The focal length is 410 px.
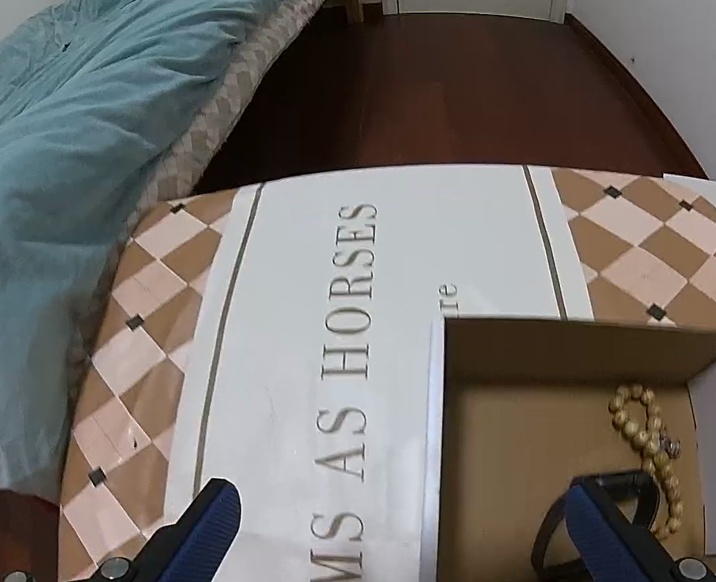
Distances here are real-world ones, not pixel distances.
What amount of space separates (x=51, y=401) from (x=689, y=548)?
0.44 m

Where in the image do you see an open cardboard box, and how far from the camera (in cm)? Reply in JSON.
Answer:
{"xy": [438, 445], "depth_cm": 14.1}

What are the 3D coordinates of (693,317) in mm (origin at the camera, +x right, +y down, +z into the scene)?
(243, 8, 226)

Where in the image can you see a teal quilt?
(31, 179)

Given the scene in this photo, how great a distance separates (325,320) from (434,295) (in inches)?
2.84

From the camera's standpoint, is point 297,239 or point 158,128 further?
point 158,128

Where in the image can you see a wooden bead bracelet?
[651,439]

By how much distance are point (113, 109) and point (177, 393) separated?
28.7 cm

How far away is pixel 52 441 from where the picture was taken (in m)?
0.23

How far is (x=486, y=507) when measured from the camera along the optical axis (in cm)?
18.4

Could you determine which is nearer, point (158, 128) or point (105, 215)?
point (105, 215)

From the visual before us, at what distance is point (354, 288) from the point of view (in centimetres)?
27.5

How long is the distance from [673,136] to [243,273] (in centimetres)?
136.6

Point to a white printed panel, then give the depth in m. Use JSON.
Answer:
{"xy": [331, 345], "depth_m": 0.253}

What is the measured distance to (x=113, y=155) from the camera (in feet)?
1.05

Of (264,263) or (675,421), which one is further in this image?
(264,263)

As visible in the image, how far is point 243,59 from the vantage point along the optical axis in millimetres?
583

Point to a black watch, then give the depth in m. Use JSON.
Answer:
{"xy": [558, 545], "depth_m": 0.164}

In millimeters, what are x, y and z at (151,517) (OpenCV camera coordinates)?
(-135, 133, 204)

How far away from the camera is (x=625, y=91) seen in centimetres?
123.1

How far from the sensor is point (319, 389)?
23.8 cm

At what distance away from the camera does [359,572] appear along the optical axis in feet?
0.57
